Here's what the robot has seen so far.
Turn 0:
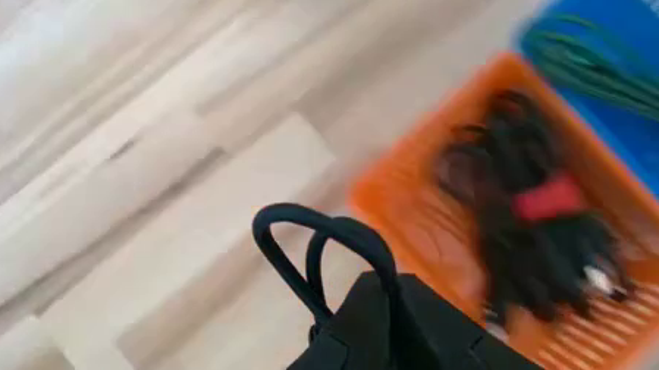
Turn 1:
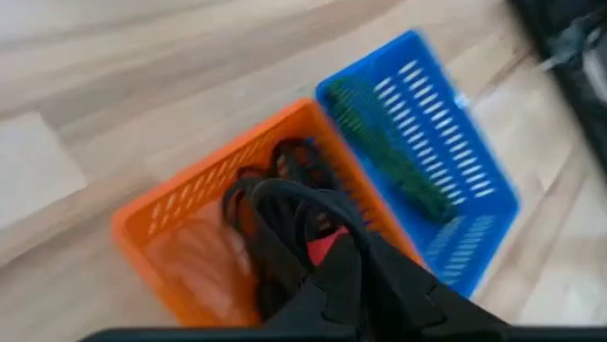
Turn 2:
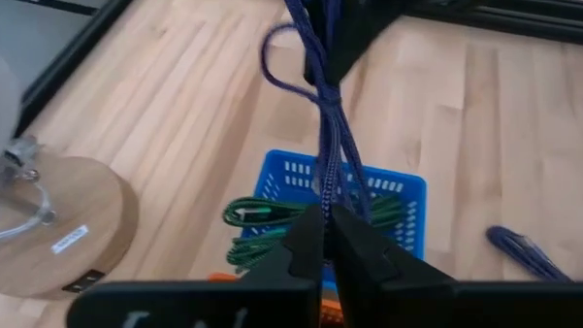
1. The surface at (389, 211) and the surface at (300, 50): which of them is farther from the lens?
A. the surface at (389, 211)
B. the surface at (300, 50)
B.
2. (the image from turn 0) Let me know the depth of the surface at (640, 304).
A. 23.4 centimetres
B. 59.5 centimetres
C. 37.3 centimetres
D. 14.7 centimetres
A.
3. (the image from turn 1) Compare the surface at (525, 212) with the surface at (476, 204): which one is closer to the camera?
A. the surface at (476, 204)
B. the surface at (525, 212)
A.
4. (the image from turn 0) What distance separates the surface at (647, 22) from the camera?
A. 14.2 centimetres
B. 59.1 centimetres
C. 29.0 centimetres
C.
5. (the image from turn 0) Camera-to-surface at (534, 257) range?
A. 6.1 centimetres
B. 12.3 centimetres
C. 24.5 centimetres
C.
